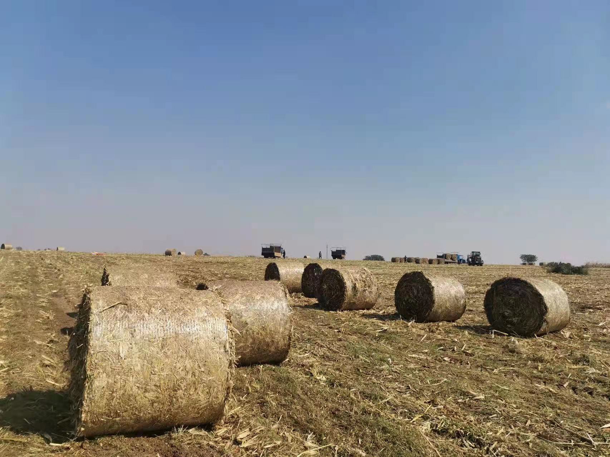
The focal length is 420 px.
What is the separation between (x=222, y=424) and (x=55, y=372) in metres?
3.11

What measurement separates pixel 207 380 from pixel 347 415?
5.72 ft

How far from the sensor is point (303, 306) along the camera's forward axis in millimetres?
14039

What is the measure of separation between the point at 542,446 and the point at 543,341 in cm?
583

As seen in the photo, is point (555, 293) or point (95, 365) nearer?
point (95, 365)

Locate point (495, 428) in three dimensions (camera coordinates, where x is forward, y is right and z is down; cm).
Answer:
(494, 225, 237)

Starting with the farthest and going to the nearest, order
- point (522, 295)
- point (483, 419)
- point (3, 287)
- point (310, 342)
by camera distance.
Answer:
point (3, 287) > point (522, 295) > point (310, 342) > point (483, 419)

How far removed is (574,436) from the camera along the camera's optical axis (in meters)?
4.85

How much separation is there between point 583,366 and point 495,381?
2.33 metres

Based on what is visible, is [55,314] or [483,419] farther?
[55,314]

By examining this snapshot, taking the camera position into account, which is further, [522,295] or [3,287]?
[3,287]

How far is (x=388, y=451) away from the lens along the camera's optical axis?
429cm

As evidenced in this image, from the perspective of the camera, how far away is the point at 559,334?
10.4 m

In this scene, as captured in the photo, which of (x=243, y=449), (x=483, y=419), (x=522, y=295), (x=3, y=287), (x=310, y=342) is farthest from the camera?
(x=3, y=287)

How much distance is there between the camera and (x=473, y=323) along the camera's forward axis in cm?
1175

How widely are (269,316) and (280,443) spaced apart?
281 cm

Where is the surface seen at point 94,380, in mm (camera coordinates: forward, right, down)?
(4289, -2155, 1561)

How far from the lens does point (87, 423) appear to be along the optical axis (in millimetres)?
4242

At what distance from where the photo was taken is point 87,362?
4316 millimetres

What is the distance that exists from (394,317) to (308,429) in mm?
7869

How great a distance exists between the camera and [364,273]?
13.7 metres

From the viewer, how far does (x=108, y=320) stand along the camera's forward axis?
457 centimetres

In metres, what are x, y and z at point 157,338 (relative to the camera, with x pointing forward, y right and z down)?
(4.63, -1.63, 1.22)
